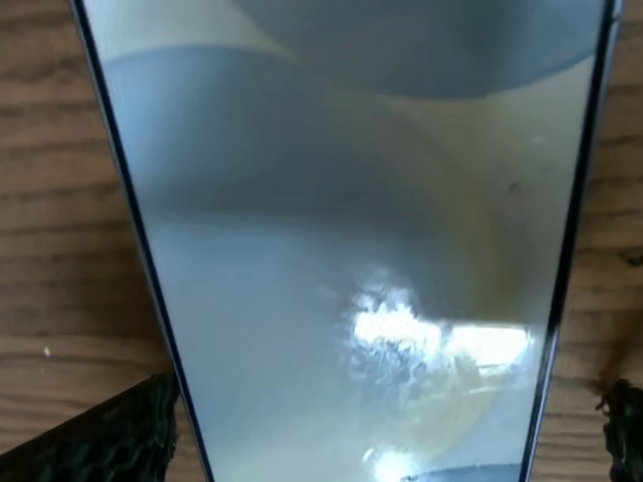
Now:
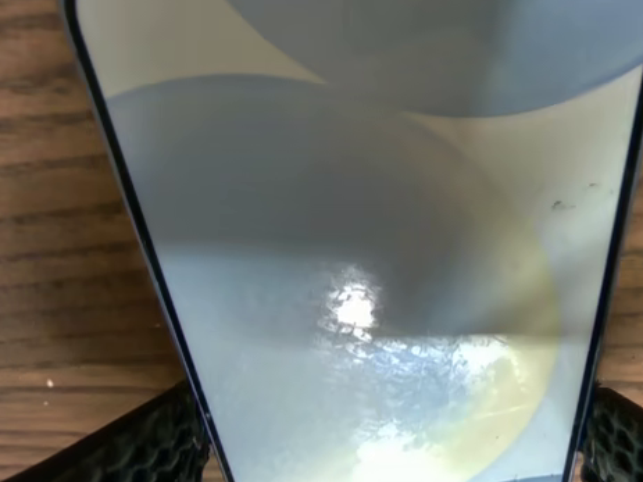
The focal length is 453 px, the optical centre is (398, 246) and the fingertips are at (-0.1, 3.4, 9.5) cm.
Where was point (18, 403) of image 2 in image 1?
[19, 369]
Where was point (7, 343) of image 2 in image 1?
[10, 312]
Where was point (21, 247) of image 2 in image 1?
[25, 222]
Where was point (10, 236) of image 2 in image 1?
[16, 212]
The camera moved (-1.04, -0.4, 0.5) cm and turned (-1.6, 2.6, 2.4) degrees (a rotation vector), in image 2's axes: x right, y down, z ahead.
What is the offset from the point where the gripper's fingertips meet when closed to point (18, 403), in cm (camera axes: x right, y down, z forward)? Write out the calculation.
Match in image 1: (19, 369)
Lens distortion: small
With the camera's turn undone = (19, 369) rotated by (1.6, -2.6, -2.4) degrees = (-9, 377)
Parallax in x = -9 - 18 = -27 px
Pixels from centre = -9 - 398 = -407 px
Depth = (focal length * move right - pixels from centre * move ahead) / parallax = (453 * (-1.04) - (-407) * 0.5) / (-27) = (-471.12 - (-203.5)) / (-27) = -267.62 / (-27) = 9.9 cm
Right of the camera = (x - centre x) * depth / focal length = (18 - 398) * 9.9 / 453 = -8.3 cm
Down from the camera = (y - centre y) * depth / focal length = (403 - 246) * 9.9 / 453 = 3.4 cm
Offset = (right, down, depth) - fingertips = (-8.3, 3.4, 9.9) - (-0.1, 3.4, 9.5) = (-8.2, 0.0, 0.4) cm
Between the fingers? no
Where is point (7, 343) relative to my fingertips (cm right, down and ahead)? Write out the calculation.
Match in image 1: (10, 312)
Lens distortion: small
With the camera's turn undone = (10, 312) rotated by (1.6, -2.6, -2.4) degrees = (-22, 319)
Parallax in x = -22 - 7 = -29 px
Pixels from centre = -22 - 398 = -420 px
Depth = (focal length * move right - pixels from centre * move ahead) / parallax = (453 * (-1.04) - (-420) * 0.5) / (-29) = (-471.12 - (-210)) / (-29) = -261.12 / (-29) = 9.0 cm
Right of the camera ~ -7.9 cm
Down from the camera ~ 2.0 cm
Offset = (right, down, depth) - fingertips = (-7.9, 2.0, 9.0) - (-0.1, 3.4, 9.5) = (-7.8, -1.4, -0.5) cm
Between the fingers? no
